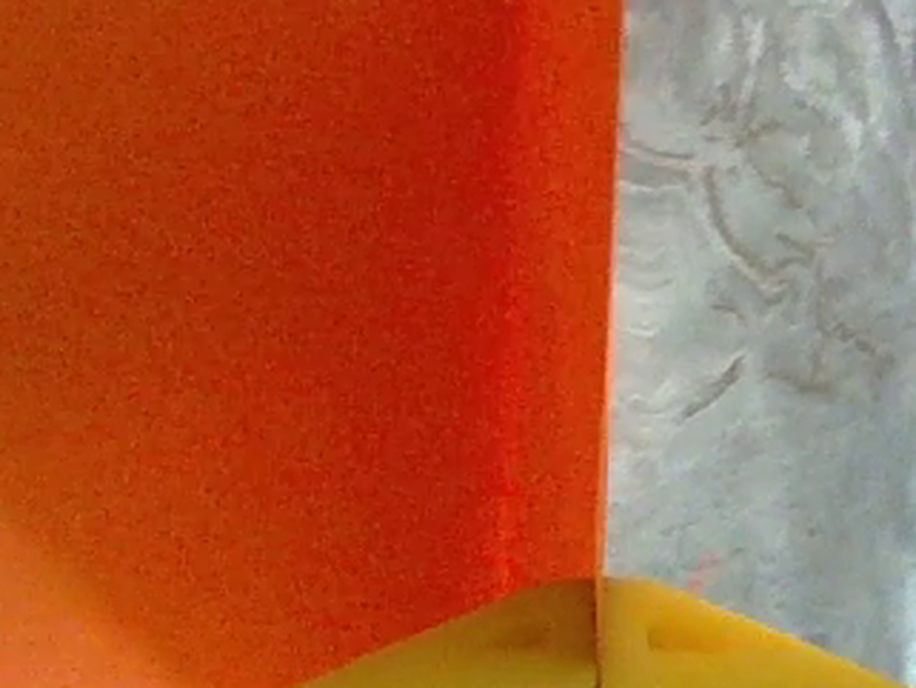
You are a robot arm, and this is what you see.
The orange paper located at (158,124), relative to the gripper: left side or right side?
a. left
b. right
a. left
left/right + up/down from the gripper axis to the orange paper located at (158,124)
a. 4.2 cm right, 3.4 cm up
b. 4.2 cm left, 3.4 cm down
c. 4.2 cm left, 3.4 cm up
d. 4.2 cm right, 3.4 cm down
c. 4.2 cm left, 3.4 cm up
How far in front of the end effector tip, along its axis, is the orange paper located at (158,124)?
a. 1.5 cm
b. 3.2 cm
b. 3.2 cm
